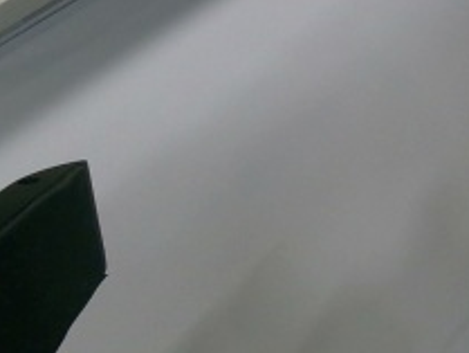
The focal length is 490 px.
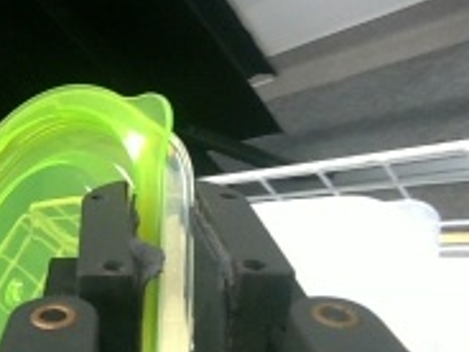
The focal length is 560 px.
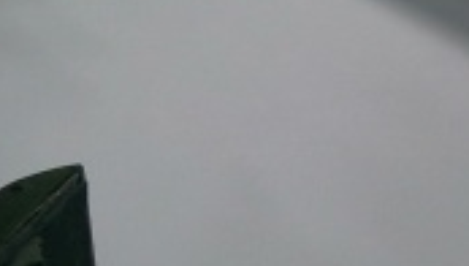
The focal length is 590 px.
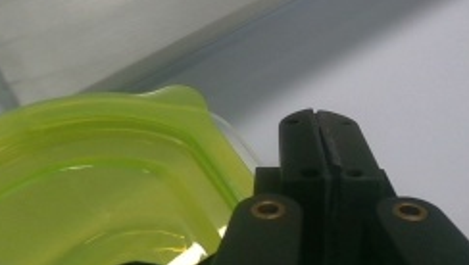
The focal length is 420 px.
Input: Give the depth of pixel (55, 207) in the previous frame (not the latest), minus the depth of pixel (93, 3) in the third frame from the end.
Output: -1370 mm
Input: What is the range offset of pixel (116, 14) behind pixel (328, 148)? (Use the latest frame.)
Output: about 98 mm
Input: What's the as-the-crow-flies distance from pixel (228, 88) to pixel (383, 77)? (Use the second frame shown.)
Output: about 463 mm
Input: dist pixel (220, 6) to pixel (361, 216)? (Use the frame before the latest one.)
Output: about 120 mm
